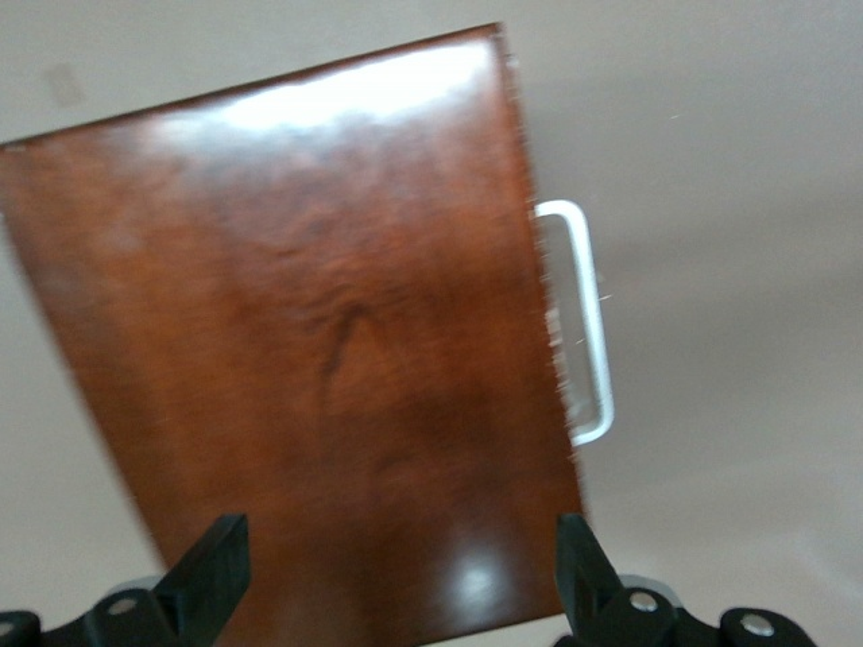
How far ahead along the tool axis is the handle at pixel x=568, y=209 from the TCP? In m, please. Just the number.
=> 0.32
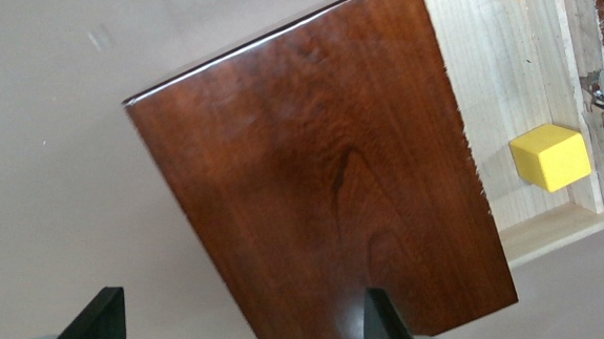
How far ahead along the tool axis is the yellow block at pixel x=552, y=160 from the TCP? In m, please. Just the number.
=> 0.25
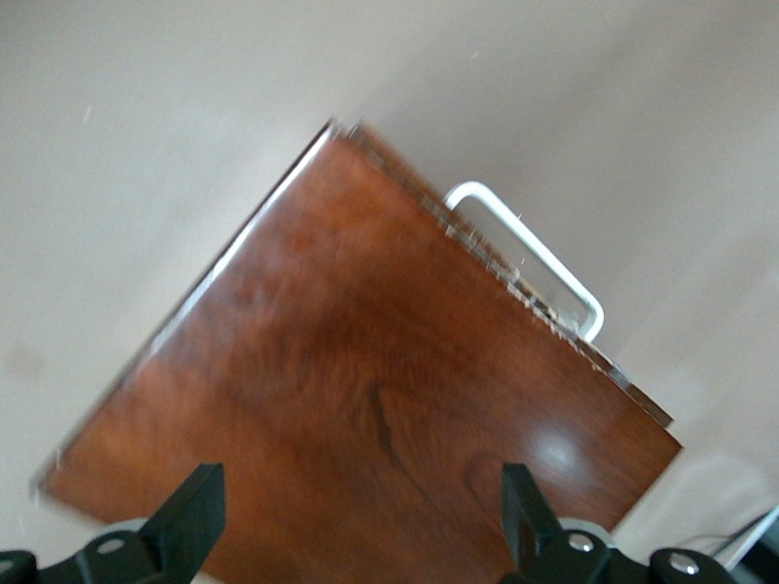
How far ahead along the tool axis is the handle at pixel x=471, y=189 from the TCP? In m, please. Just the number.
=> 0.34
